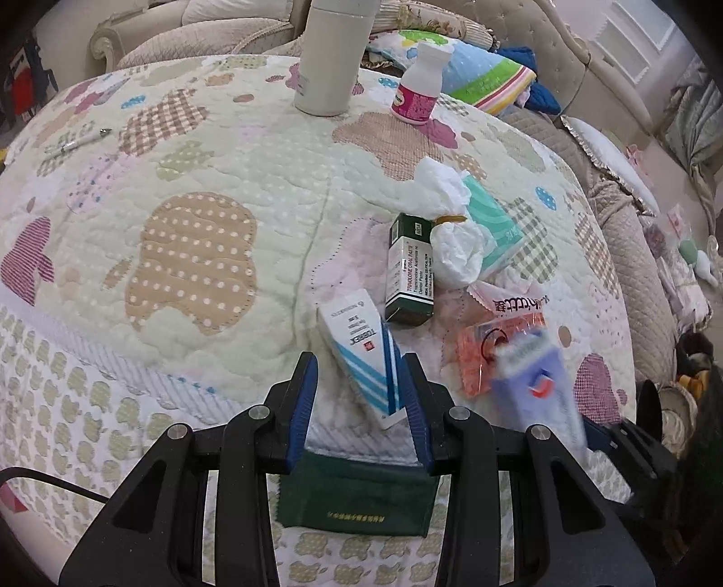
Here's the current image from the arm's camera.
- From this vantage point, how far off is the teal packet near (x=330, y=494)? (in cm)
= 11.5
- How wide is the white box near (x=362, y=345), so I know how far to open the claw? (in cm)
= 2.9
